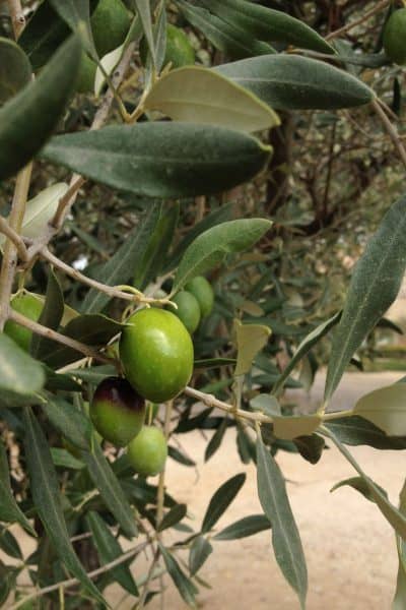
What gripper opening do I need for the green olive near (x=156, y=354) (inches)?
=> around 0.7 inches
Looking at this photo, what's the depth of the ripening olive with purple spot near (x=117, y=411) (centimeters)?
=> around 27.7 centimeters
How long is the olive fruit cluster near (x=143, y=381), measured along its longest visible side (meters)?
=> around 0.041 meters
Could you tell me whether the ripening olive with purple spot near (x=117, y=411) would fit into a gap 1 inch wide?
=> yes
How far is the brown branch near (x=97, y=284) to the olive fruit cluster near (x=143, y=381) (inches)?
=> around 1.1 inches
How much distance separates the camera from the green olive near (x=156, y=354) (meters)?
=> around 0.259 meters
